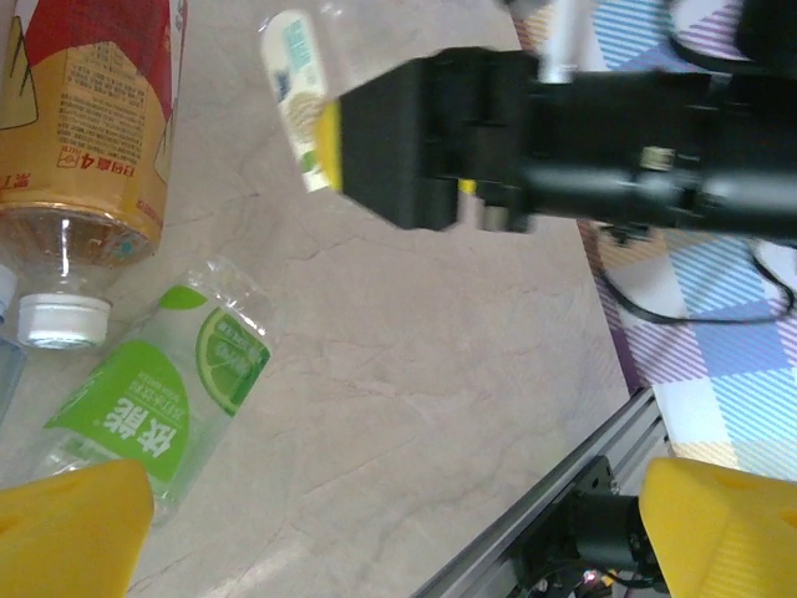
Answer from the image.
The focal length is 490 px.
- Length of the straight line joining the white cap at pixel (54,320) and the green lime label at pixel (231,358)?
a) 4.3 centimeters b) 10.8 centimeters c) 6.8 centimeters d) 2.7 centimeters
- c
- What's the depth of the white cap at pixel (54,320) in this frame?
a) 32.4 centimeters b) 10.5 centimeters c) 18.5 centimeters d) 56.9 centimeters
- c
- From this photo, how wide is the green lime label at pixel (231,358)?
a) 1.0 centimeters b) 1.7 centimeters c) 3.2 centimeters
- c
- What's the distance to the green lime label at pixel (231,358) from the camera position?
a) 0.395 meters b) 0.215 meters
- b
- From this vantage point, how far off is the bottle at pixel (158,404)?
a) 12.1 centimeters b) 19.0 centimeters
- b
